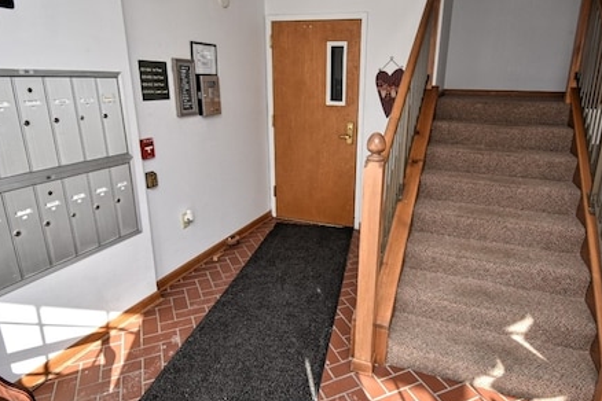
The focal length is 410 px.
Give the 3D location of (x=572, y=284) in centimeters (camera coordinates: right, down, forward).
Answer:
(162, 50, 231)

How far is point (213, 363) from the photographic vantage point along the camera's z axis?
2.45 meters

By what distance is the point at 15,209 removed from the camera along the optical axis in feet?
7.02

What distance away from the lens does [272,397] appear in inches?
85.7

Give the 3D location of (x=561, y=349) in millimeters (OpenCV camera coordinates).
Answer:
(1457, 834, 2172)

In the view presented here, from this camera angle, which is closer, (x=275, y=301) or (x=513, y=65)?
(x=275, y=301)

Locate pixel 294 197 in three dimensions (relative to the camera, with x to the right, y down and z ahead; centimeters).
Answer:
(-6, -4, 464)

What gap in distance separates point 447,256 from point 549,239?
657mm

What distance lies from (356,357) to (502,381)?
785 millimetres

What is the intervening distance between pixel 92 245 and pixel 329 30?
9.23 feet

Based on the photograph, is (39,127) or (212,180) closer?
(39,127)

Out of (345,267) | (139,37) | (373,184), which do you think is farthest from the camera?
(345,267)

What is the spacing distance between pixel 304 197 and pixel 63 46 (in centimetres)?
279

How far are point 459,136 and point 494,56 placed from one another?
154 centimetres

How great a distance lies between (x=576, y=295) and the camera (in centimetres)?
231

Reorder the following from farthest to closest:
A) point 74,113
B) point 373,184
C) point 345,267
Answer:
point 345,267
point 74,113
point 373,184

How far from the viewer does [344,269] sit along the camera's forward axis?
138 inches

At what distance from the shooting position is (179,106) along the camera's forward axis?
3.17m

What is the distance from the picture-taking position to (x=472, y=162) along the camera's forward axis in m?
3.03

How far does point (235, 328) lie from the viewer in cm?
276

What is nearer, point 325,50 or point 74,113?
point 74,113

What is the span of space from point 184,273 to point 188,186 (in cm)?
74

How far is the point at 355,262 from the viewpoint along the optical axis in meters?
3.63
